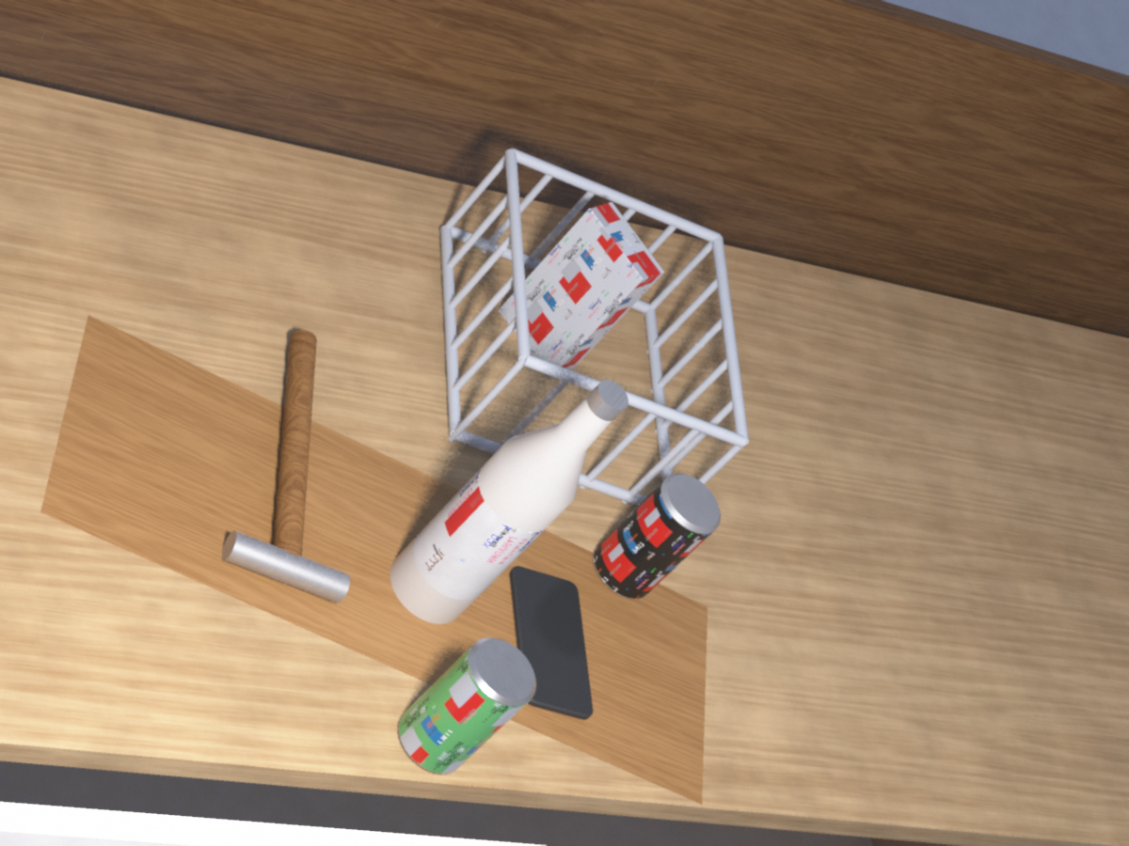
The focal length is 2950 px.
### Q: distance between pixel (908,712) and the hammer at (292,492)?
0.70 meters

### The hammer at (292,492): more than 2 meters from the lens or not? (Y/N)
Y

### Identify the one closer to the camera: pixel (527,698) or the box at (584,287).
Pixel (527,698)

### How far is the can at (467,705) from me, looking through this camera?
2.43 meters

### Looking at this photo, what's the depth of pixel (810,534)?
2.97 meters

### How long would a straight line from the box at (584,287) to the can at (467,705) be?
0.55 meters

